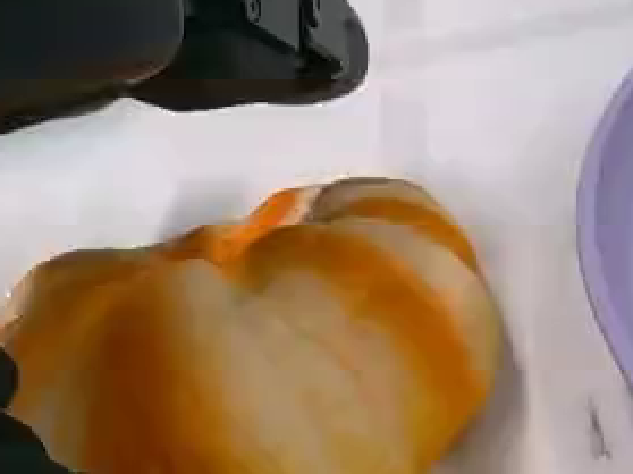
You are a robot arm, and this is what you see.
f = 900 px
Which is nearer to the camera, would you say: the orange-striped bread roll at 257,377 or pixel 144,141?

orange-striped bread roll at 257,377

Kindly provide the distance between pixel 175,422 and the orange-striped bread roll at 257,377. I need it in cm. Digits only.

1.4

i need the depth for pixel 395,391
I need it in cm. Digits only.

14.7

